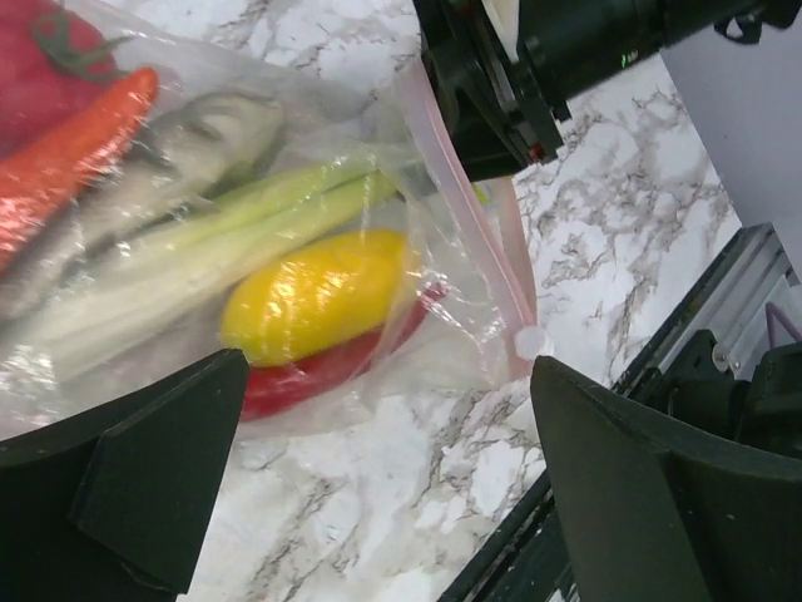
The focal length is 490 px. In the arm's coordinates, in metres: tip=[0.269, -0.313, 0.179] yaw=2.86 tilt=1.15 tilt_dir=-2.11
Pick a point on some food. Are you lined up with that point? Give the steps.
Food: pixel (332, 289)
Spot straight below the gripper: (288, 384)
Offset right in the image ≈ 0.013 m
Offset up in the image ≈ 0.043 m
Image right, in the arm's axes = (cos(yaw), sin(yaw)) = (cos(2.86), sin(2.86)) = (-0.961, 0.278)
Image up, in the arm's axes = (-sin(yaw), cos(yaw)) = (-0.278, -0.961)
Move = offset right × image right + offset up × image up = 0.013 × (-0.961, 0.278) + 0.043 × (-0.278, -0.961) = (-0.024, -0.038) m
Target = tip + move = (0.269, -0.313) + (-0.024, -0.038) = (0.245, -0.351) m
Length of the move = √((-0.024)² + (-0.038)²) = 0.045 m
Lined up (within 0.02 m)? 0.045 ≥ 0.02, so no
